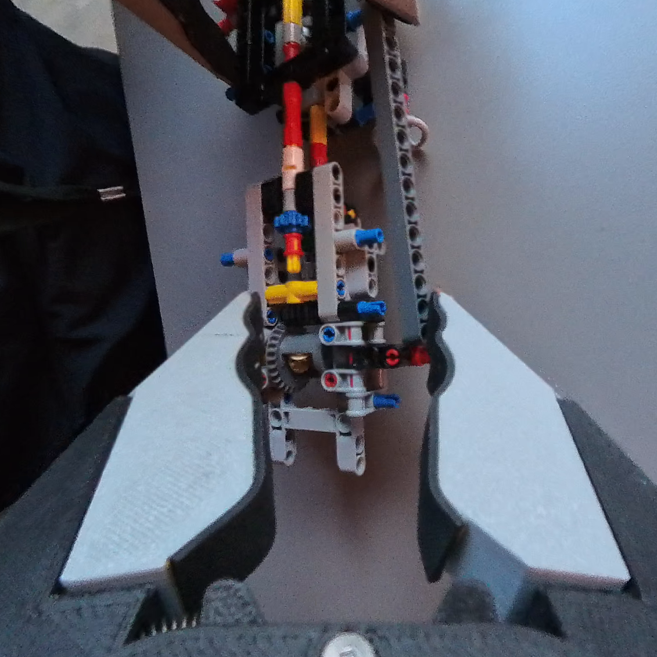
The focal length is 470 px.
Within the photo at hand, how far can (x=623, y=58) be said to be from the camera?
0.535ft

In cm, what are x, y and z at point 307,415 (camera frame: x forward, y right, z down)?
(17.8, -0.7, 3.4)

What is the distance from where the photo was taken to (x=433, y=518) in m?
0.072

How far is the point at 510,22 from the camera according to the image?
18.5 cm

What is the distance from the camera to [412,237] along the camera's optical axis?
6.19 inches

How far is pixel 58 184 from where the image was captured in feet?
0.958

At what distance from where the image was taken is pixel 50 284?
0.297 metres

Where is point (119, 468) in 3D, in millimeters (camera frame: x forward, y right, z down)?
(78, -34, 23)

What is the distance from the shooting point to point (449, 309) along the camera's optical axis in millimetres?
121

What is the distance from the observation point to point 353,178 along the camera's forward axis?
0.725 ft

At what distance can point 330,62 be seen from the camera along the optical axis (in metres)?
0.171

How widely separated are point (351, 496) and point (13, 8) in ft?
1.159

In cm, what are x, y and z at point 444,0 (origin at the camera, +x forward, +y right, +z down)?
(20.1, 5.0, -13.9)
